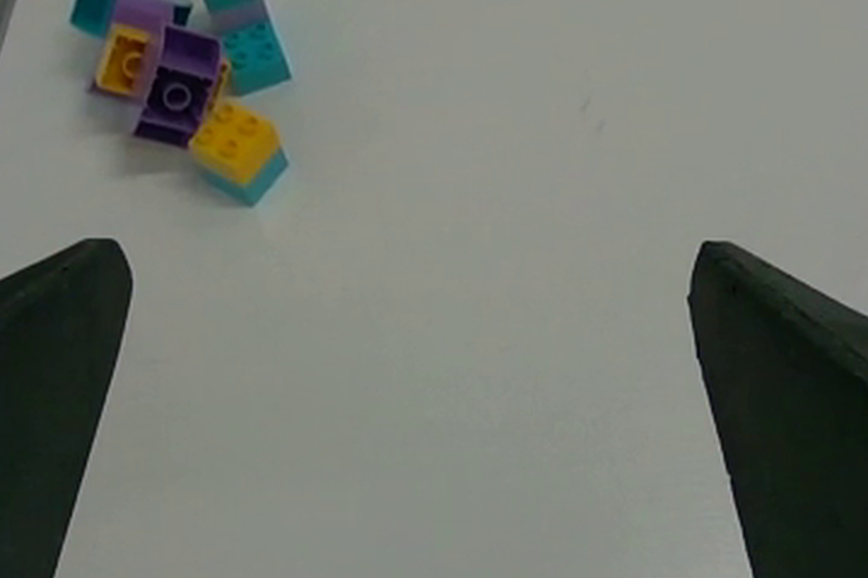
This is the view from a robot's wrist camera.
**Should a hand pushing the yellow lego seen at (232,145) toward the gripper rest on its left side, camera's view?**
yes

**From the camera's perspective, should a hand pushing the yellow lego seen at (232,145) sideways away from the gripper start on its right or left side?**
right

